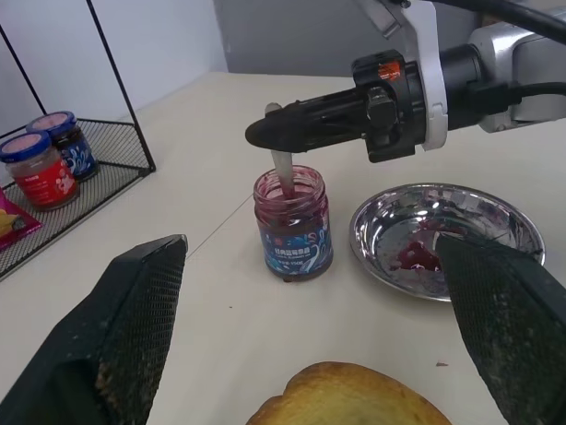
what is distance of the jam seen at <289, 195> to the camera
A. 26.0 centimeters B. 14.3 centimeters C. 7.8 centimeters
A
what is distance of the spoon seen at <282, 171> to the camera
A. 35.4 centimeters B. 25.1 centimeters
B
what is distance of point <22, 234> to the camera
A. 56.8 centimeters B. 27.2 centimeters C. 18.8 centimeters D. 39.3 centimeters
D
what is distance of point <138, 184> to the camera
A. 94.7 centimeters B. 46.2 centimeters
B
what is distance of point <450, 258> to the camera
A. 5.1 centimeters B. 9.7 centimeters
B
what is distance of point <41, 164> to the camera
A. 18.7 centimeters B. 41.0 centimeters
B
